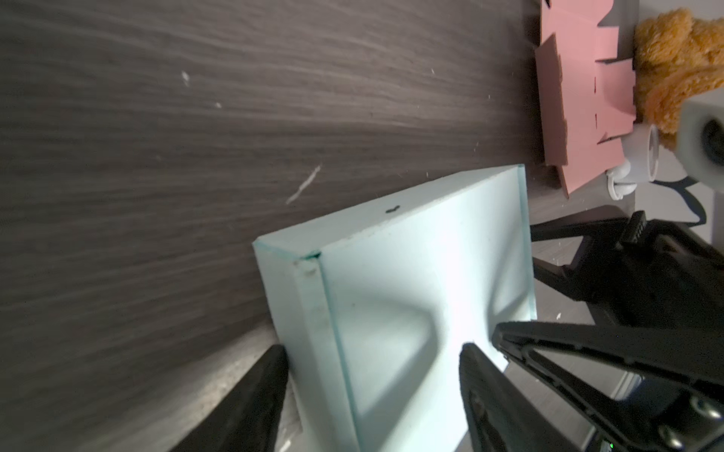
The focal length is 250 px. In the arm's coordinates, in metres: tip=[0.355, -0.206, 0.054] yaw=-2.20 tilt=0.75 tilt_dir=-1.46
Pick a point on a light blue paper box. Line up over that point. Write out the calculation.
Light blue paper box: at (390, 283)
Spot straight below the gripper: (369, 361)
Offset right in the image ≈ 0.002 m
Offset up in the image ≈ 0.029 m
Image right, in the arm's axes = (cos(yaw), sin(yaw)) = (cos(-2.20), sin(-2.20)) = (-0.589, -0.808)
Image up, in the arm's axes = (-sin(yaw), cos(yaw)) = (0.808, -0.589)
Move = offset right × image right + offset up × image up = 0.002 × (-0.589, -0.808) + 0.029 × (0.808, -0.589) = (0.022, -0.019) m
New position = tip + move = (0.355, -0.206) + (0.022, -0.019) = (0.377, -0.225) m
Distance to move = √(0.022² + (-0.019)²) = 0.029 m
Lined up before the move (within 0.02 m)? 0.029 ≥ 0.02, so no
